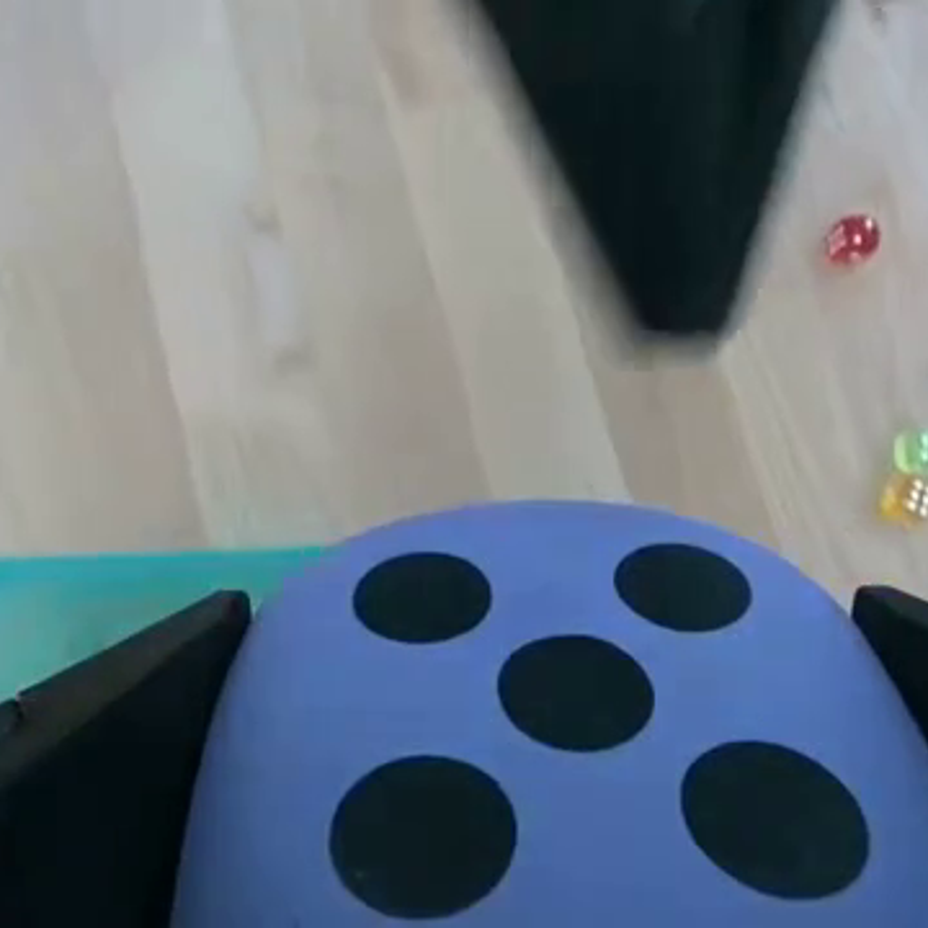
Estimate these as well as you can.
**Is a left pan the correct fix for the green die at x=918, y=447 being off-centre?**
No.

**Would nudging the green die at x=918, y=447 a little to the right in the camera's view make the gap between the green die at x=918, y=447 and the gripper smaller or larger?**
Larger.

